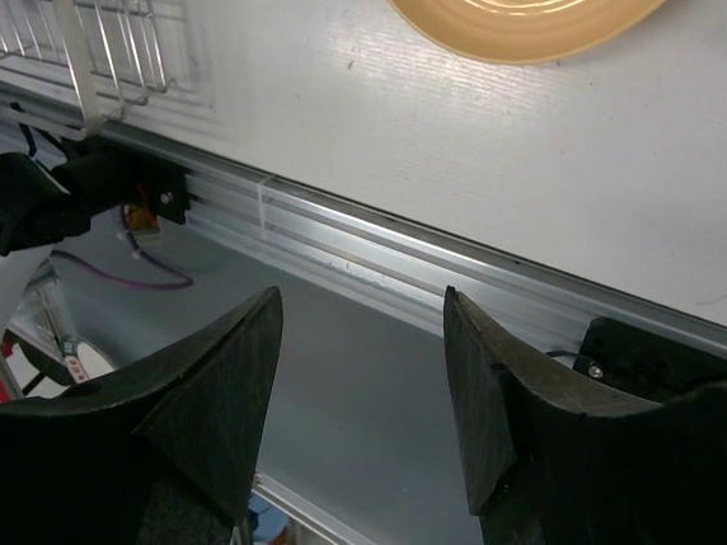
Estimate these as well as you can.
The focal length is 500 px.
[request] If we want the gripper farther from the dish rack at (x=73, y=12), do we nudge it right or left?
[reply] Right.
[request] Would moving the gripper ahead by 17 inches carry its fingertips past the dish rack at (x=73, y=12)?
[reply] Yes.
